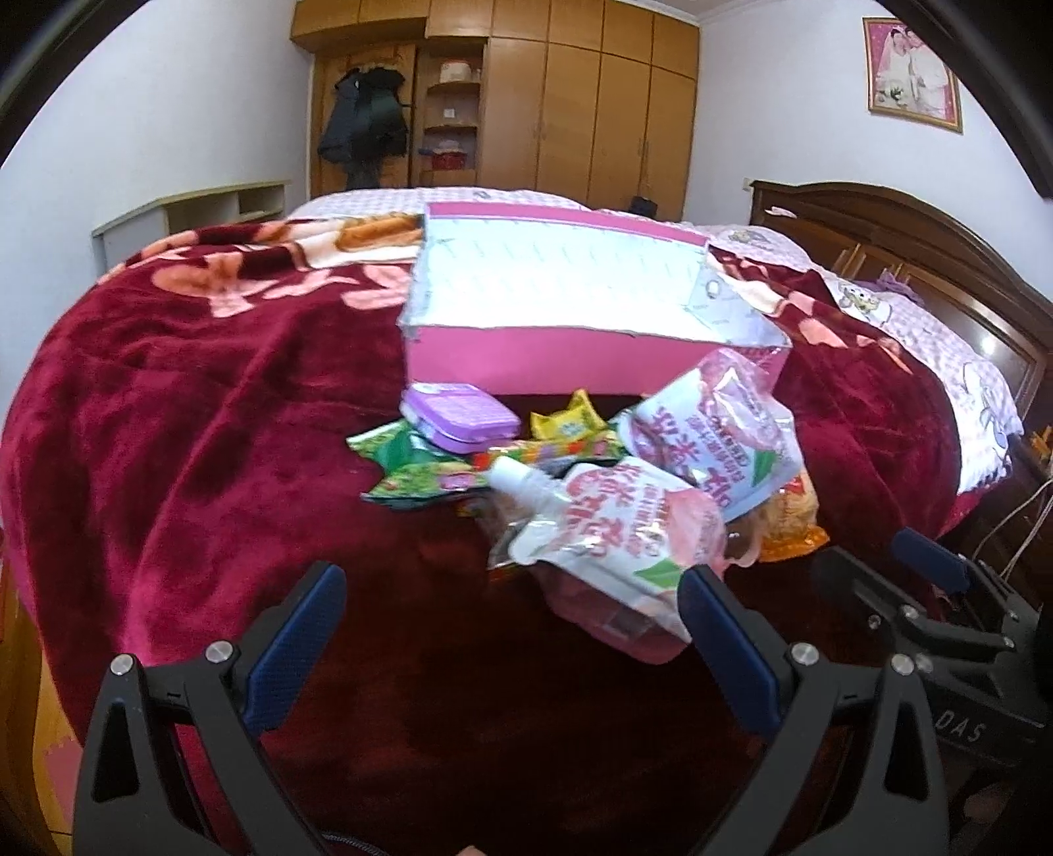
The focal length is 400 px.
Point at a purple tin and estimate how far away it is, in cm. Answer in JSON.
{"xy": [461, 417], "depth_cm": 18.6}
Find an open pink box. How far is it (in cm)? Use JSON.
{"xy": [566, 343], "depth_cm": 22.2}
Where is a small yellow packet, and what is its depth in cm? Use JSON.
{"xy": [566, 422], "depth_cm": 22.8}
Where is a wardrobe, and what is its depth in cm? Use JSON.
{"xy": [559, 105], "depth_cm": 207.1}
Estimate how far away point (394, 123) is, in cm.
227.1
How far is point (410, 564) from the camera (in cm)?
16.0
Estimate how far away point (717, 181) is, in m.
2.095
